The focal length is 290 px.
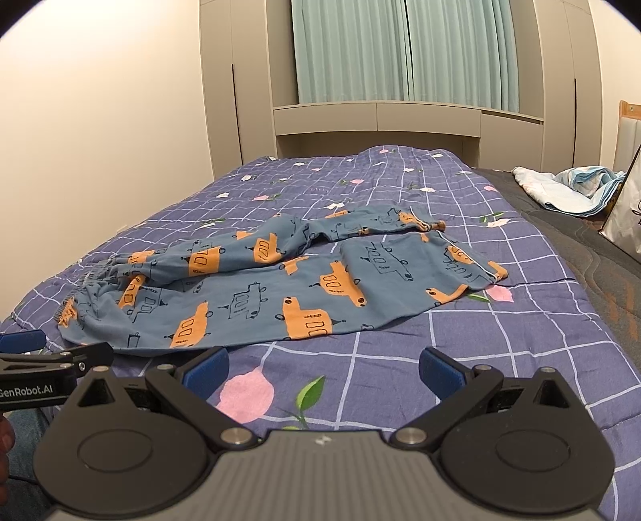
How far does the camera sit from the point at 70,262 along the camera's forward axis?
1.030 m

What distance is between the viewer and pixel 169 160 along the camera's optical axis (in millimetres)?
1619

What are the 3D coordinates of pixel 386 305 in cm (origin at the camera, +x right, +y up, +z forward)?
(6.1, -2.7, 28.9)

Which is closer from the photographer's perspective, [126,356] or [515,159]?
[126,356]

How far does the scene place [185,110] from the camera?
1646 millimetres

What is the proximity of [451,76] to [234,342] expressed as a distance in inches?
94.31

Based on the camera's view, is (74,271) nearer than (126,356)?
No

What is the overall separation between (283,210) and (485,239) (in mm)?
430

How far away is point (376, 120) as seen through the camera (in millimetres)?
1669

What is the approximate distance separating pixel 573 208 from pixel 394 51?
1.862 metres

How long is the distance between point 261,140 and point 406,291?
1927mm

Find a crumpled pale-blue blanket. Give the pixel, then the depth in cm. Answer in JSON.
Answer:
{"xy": [568, 188], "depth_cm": 79.5}

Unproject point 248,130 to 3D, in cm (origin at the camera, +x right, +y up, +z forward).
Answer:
(-53.4, 104.7, 186.3)

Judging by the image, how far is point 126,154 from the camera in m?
1.278

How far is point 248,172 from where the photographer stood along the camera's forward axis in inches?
47.33

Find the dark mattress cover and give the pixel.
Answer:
(592,280)

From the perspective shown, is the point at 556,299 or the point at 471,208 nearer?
the point at 556,299

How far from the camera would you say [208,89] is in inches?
68.87

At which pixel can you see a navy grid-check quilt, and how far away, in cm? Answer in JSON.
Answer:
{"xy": [500, 360], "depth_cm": 20.6}

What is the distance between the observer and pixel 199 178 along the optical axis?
1.945 m
